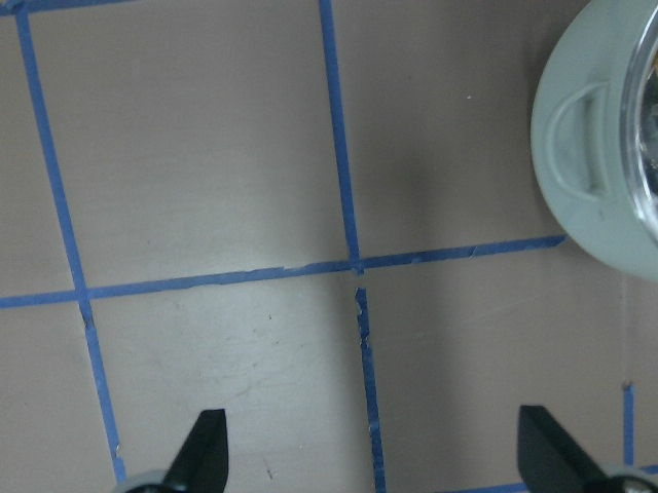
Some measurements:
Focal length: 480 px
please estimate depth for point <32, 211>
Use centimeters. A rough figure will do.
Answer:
About 40 cm.
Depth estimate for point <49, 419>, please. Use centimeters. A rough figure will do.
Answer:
About 43 cm.
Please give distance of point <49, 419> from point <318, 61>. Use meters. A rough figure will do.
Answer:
About 0.40 m.
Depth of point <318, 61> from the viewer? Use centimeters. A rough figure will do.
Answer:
About 38 cm.
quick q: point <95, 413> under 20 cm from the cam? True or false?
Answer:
False.
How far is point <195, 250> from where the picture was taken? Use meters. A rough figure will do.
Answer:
About 0.41 m.
